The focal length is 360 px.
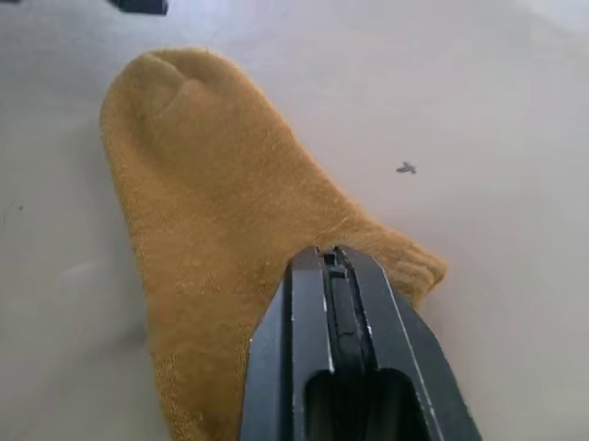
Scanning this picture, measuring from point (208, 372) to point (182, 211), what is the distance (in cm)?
5.7

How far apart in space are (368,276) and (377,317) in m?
0.011

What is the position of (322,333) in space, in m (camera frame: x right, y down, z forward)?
(0.005, 0.019, 0.060)

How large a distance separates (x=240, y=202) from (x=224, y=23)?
18.4cm

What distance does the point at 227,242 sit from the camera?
0.116m

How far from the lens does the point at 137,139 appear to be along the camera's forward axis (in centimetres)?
14.6

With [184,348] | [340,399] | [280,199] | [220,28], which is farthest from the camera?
[220,28]

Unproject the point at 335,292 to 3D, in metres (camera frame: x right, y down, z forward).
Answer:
(0.009, 0.014, 0.070)

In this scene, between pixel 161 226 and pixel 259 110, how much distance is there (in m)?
0.058

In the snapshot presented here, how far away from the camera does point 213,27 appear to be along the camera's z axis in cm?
24.6

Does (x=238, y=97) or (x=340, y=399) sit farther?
(x=238, y=97)

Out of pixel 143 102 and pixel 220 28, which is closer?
pixel 143 102

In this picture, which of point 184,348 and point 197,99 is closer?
point 184,348

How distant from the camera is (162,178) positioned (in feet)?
0.441

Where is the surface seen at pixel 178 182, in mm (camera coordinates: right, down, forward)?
(-41, -14, 133)

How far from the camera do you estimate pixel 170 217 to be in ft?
0.402

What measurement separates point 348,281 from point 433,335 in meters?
0.018

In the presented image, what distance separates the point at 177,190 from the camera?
0.131 meters

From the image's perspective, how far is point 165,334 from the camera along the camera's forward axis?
0.307 feet

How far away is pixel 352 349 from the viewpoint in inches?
2.37

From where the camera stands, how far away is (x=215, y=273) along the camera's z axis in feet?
0.354

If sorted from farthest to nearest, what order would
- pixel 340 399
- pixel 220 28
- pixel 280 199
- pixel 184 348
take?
pixel 220 28, pixel 280 199, pixel 184 348, pixel 340 399

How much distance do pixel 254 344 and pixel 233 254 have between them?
5.3 cm
